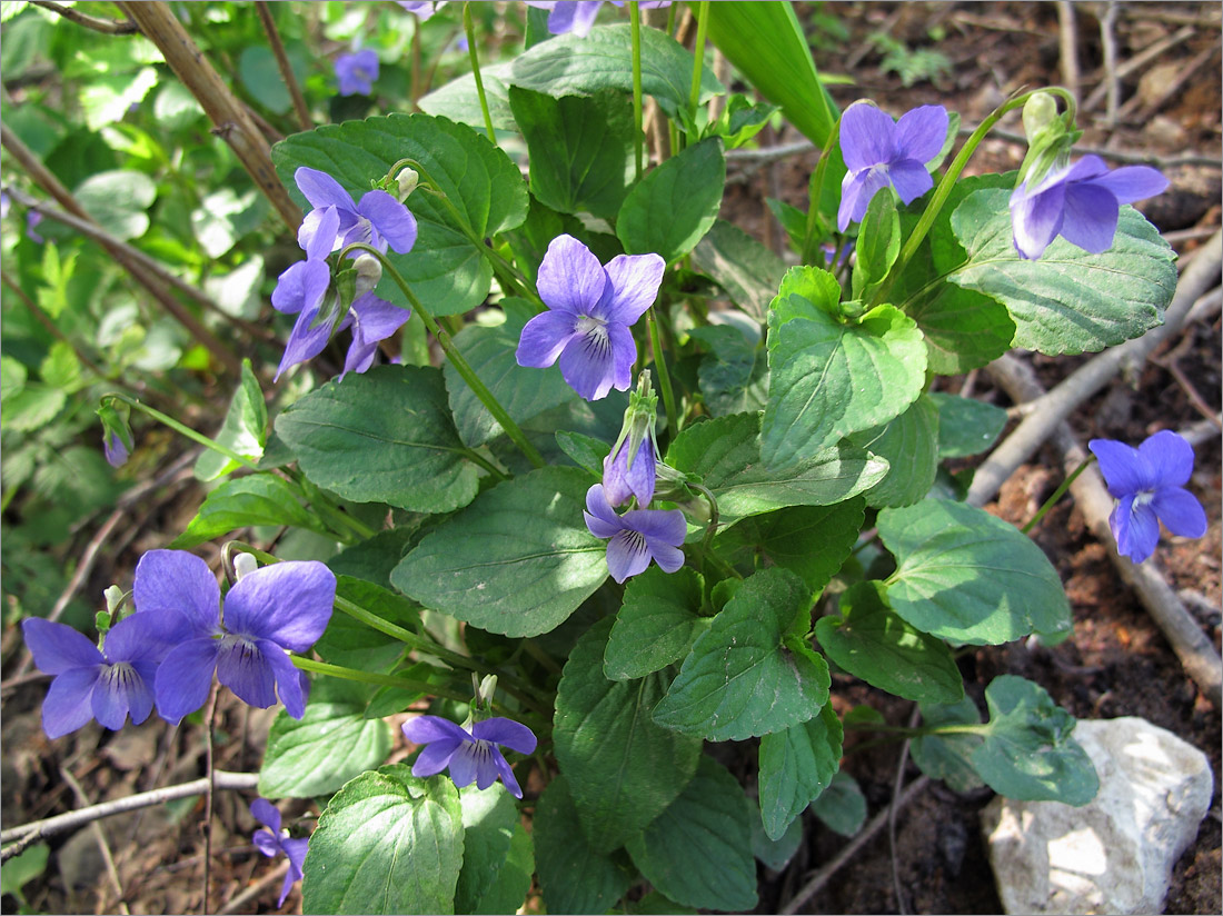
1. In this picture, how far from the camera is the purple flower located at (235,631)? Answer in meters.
Roughly 0.118 meters
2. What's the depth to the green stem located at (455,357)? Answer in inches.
Roughly 5.4 inches
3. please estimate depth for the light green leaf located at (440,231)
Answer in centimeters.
Roughly 15.1 centimeters
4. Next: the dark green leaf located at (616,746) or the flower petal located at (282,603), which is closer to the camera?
The flower petal
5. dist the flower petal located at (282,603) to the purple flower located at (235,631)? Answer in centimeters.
Roughly 0.6 centimeters
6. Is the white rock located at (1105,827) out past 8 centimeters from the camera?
Yes
